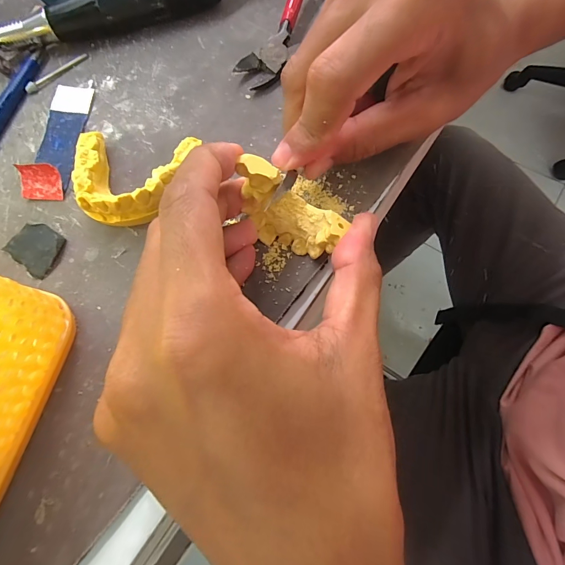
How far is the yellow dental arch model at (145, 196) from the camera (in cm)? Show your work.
Endpoints: (76, 143), (201, 142)
Actual size ~ 6.0 cm
Size in the image = sqrt((201 - 76)**2 + (143 - 142)**2) = 125 px
Focal length ~ 340 px
Depth = focal length * actual size / size in the image = 340 * 6.0 / 125 = 16.3 cm
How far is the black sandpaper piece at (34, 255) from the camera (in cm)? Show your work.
Endpoints: (16, 233), (54, 268)
Actual size ~ 2.5 cm
Size in the image = sqrt((54 - 16)**2 + (268 - 233)**2) = 52 px
Depth = focal length * actual size / size in the image = 340 * 2.5 / 52 = 16.3 cm
